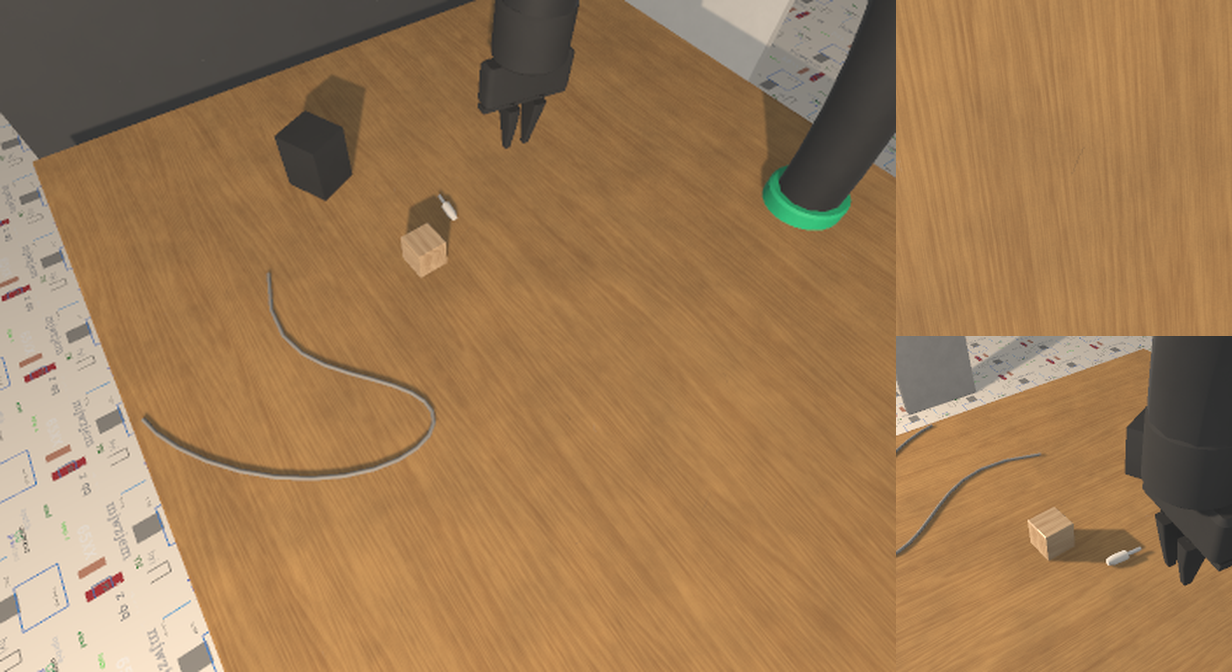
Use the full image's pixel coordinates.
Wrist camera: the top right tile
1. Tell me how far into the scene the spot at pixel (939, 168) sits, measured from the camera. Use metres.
0.187 metres.
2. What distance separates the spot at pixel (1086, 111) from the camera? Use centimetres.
18.6 centimetres from the camera.
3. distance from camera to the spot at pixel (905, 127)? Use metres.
Somewhere near 0.183 metres.
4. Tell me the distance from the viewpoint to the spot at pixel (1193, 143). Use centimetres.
The depth is 19.1 centimetres.
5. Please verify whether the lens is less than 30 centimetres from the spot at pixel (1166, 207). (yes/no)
Yes.
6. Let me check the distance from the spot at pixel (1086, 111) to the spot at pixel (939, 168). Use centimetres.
About 5.6 centimetres.
